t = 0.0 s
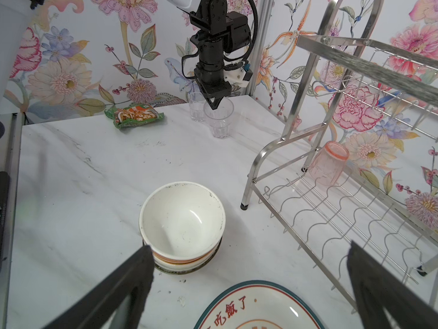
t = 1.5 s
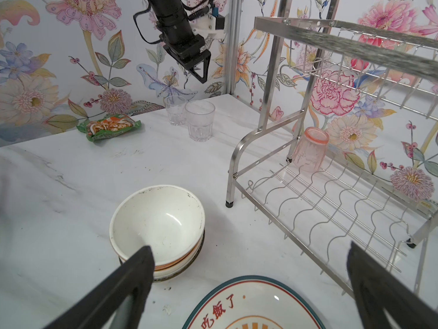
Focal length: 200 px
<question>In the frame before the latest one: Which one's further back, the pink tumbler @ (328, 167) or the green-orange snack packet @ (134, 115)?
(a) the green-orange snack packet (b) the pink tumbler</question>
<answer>(a)</answer>
